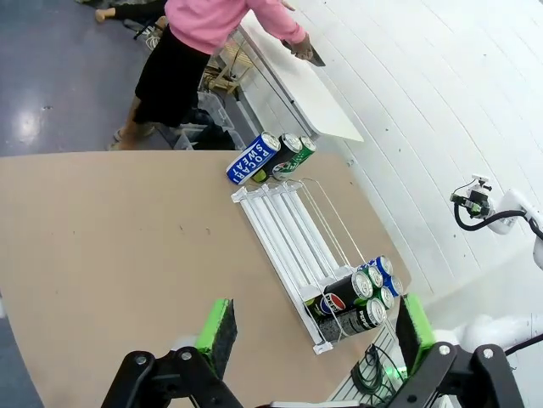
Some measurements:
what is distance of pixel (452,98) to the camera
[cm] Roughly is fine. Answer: 162 centimeters
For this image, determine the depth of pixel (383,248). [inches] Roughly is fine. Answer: 41 inches
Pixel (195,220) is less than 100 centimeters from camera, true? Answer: yes
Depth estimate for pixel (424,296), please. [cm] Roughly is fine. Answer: 194 centimeters
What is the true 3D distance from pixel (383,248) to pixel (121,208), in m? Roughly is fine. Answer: 0.88 meters
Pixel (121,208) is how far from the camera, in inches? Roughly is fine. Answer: 18 inches
